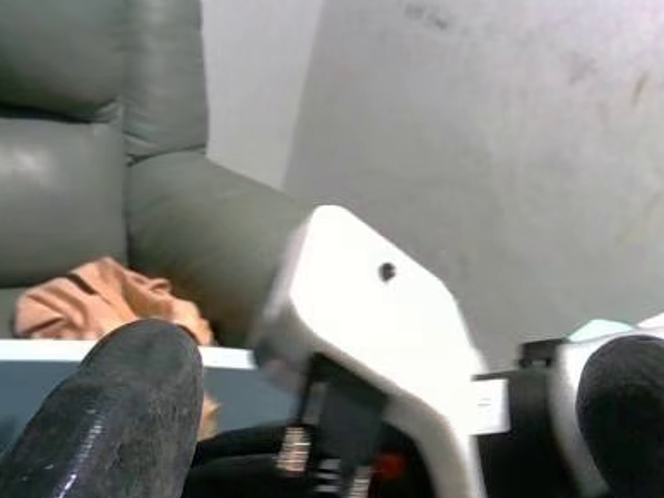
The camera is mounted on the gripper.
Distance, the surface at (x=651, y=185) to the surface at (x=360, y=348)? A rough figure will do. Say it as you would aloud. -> one thousand fifty-one millimetres
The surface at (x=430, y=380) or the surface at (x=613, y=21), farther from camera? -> the surface at (x=613, y=21)
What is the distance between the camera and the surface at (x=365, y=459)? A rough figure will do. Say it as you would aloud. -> one hundred sixty-three millimetres
